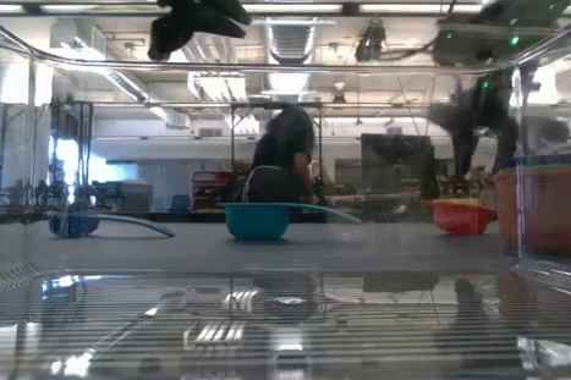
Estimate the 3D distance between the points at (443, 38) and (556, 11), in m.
0.14
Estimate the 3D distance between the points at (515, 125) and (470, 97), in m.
0.07
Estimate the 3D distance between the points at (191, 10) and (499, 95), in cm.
40.6
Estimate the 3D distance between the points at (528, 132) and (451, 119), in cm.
13.4
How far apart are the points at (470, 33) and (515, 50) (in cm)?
6.3
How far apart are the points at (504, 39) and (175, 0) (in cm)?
41.4
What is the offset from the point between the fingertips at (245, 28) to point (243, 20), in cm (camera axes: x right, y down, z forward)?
0.0, -0.5, -1.4
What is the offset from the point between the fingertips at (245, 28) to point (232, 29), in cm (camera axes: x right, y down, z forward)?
-1.5, 0.1, 0.3
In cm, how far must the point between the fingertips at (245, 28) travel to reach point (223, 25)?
2.7
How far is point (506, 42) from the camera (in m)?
0.51
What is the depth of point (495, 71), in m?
0.52
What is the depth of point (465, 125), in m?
0.52
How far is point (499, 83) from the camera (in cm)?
51.8
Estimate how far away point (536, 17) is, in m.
0.51
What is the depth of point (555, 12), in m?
0.51
